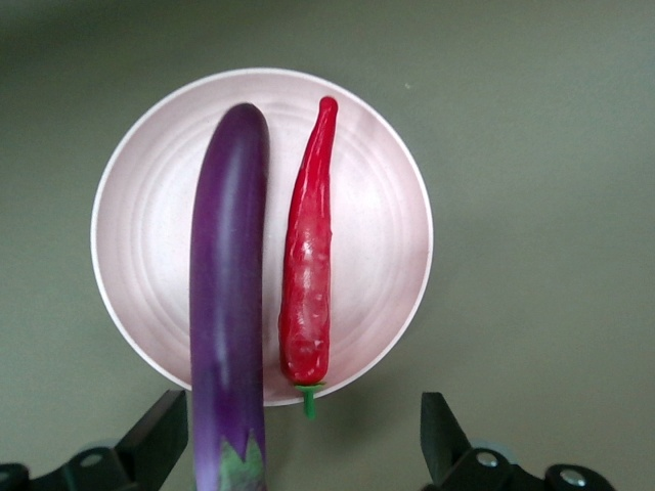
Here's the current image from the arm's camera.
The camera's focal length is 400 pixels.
Length of the red chili pepper (longest side)?
=> About 14.8 cm
For my depth test, please say which of the eggplant and the pink plate is the farther object.
=> The pink plate
Determine the physical width of the red chili pepper.
=> About 2.6 cm
What depth would a depth sensor at the camera report for the red chili pepper?
=> About 22.7 cm
